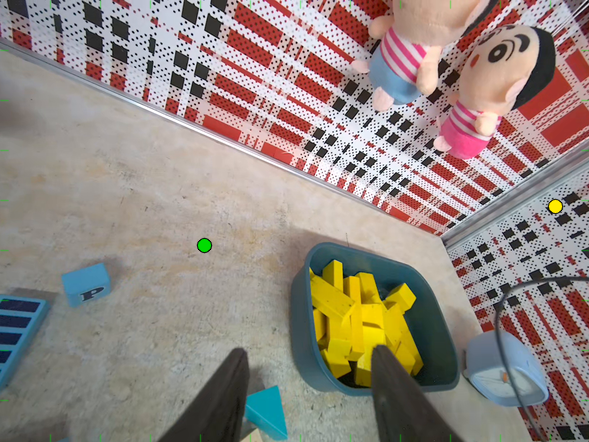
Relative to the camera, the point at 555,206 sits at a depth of 21.4 inches.
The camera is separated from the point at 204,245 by 12.6 inches.
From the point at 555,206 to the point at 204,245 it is 29.8 inches.
